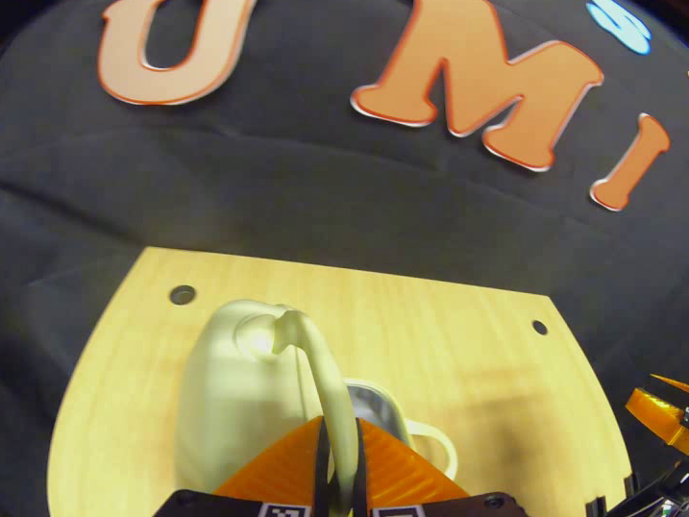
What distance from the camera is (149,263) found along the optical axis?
25.16 inches

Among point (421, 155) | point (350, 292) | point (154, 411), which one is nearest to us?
point (154, 411)

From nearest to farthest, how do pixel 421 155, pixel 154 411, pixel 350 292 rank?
pixel 154 411 → pixel 421 155 → pixel 350 292

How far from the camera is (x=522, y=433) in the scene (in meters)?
0.45

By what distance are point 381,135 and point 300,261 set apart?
358mm

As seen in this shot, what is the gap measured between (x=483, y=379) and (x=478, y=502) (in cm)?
59.7

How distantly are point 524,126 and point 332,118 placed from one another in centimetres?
33.5

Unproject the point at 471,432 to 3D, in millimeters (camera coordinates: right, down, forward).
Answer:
(236, 354, 442)

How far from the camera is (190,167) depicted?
18.97 inches

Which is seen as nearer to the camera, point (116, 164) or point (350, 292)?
point (116, 164)

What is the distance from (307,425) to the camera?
0.410ft

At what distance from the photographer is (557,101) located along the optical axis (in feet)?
1.25

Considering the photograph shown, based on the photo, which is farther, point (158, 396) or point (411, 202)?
point (411, 202)

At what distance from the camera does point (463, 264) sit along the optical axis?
2.286 ft

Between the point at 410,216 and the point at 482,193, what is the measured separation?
15.6 cm

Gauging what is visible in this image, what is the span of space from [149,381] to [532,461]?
73.7cm

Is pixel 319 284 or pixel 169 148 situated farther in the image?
pixel 319 284

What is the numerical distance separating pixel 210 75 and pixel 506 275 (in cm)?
81.3

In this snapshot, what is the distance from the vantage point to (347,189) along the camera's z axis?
546 millimetres

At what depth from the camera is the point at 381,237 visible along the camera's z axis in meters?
0.63

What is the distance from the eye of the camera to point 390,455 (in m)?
0.10

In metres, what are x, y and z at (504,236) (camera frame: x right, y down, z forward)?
(0.362, -0.064, 0.635)

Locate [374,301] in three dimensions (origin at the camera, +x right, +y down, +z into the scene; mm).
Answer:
(68, 109, 686)
